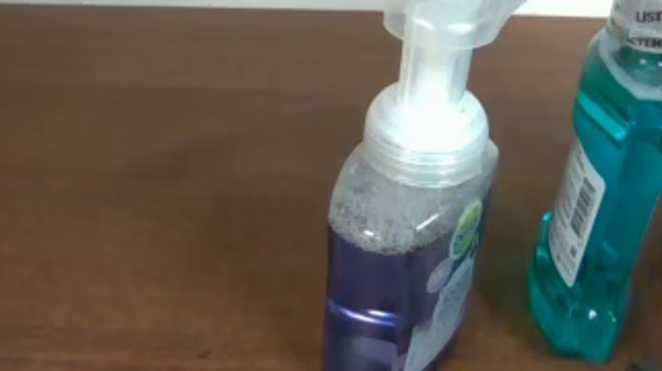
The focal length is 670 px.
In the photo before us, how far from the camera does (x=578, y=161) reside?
270 millimetres

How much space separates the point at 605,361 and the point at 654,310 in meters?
0.046

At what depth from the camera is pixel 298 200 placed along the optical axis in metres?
0.385

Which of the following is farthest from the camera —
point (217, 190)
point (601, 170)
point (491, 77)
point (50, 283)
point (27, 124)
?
point (491, 77)

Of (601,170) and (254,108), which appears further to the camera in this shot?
(254,108)

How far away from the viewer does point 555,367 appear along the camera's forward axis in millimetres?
296

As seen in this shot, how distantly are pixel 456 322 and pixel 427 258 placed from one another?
0.061m

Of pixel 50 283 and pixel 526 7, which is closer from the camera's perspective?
pixel 50 283

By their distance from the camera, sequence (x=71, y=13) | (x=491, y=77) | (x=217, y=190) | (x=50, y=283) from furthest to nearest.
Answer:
1. (x=71, y=13)
2. (x=491, y=77)
3. (x=217, y=190)
4. (x=50, y=283)

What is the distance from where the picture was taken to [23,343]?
298mm

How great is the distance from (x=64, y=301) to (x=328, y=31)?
0.341 metres

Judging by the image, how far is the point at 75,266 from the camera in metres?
0.339

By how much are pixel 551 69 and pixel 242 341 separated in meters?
0.344

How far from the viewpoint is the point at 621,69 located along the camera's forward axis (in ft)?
0.794

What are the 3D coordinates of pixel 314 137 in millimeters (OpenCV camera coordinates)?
(-11, -32, 440)

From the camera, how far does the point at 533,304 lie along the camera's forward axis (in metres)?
0.315

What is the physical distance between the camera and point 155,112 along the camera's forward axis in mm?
462

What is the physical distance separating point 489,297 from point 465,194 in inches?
4.60

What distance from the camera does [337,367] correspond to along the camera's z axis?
0.890 feet

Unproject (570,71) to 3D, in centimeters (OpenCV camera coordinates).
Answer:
(18.3, -8.8, 52.1)

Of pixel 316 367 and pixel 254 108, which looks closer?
pixel 316 367

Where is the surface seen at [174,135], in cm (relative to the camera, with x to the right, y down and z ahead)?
(-10.5, -3.4, 44.0)

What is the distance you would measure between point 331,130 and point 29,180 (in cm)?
19.2
